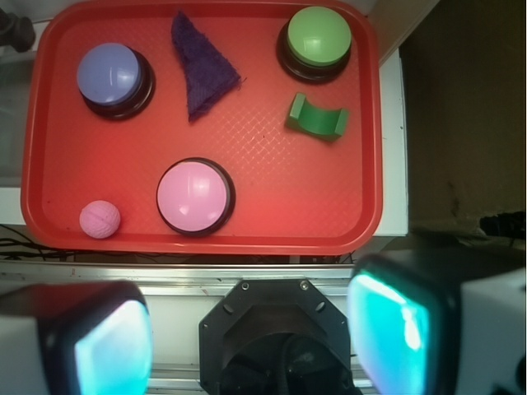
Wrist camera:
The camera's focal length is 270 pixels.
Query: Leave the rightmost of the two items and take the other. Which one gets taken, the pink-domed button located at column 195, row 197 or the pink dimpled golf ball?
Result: the pink dimpled golf ball
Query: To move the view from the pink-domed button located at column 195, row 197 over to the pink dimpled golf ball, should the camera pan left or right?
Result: left
